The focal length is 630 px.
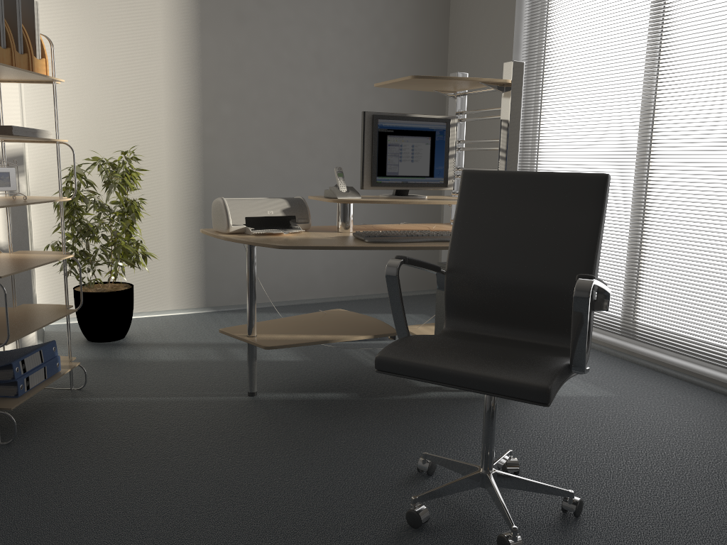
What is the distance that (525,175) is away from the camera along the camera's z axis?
2075 millimetres

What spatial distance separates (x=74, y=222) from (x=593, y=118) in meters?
3.08

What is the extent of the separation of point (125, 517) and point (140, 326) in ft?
7.50

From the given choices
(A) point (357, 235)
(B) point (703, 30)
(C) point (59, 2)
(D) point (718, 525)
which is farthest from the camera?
(C) point (59, 2)

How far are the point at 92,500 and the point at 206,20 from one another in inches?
127

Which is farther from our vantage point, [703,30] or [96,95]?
[96,95]

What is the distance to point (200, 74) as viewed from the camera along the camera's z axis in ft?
13.8

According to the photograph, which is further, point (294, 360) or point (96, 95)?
point (96, 95)

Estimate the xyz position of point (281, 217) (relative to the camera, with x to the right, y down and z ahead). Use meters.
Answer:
(-0.40, -0.27, 3.04)

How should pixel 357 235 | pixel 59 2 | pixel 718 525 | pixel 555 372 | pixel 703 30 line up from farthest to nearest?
pixel 59 2 > pixel 703 30 > pixel 357 235 > pixel 718 525 > pixel 555 372

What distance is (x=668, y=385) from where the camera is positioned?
315cm

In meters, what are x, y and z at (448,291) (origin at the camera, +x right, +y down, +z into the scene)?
(0.29, 0.06, 2.15)

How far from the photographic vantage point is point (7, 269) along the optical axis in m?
2.39

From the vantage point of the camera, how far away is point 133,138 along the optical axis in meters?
4.08

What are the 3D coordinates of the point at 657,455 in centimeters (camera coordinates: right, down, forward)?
(110, 69, 237)

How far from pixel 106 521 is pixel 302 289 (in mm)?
2986

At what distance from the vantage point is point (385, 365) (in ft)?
5.71

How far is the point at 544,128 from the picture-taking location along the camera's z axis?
14.2ft

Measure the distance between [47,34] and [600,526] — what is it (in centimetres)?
389

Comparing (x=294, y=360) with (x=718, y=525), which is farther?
(x=294, y=360)

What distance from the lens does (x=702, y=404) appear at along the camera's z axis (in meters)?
2.90

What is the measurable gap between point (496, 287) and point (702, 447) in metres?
1.16

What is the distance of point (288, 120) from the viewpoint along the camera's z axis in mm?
4512
